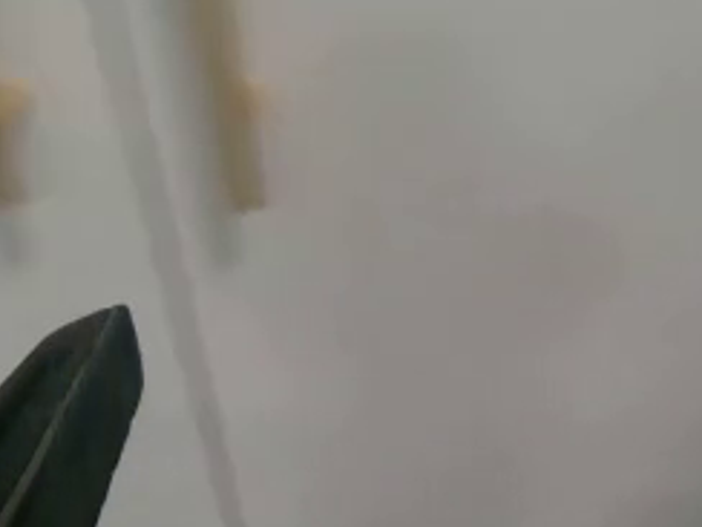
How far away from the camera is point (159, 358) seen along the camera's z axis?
0.37m

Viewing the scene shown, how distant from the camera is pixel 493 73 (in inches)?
11.15

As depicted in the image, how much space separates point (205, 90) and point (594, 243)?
0.453 ft

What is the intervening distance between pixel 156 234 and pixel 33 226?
0.140 feet

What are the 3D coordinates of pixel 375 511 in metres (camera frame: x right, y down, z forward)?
(0.012, 0.115, 0.423)

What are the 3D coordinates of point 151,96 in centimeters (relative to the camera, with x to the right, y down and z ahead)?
(-6.0, -5.0, 29.7)

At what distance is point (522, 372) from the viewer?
1.182ft

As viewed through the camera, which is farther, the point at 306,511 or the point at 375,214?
the point at 306,511

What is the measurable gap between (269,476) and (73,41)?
0.21 m

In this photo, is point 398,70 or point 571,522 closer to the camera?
point 398,70

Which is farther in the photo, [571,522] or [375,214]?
[571,522]

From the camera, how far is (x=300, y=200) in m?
0.32

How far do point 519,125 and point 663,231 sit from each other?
66 mm

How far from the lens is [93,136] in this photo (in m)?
0.31

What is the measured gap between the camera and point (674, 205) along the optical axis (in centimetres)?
30.7

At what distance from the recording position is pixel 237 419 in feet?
1.27

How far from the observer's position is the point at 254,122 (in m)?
0.30

